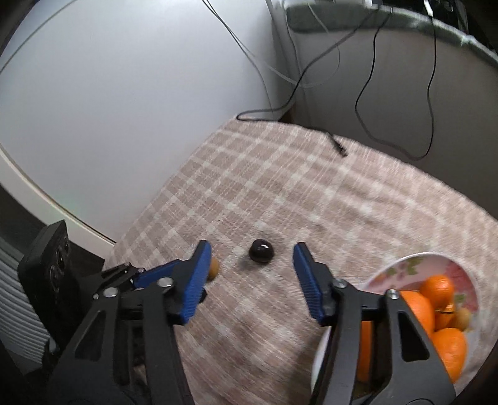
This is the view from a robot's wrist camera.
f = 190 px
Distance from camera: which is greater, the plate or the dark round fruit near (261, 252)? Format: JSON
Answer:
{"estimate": "dark round fruit"}
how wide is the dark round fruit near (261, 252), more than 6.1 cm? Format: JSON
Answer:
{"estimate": false}
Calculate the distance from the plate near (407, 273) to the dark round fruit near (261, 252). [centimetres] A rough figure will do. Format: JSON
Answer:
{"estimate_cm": 14}
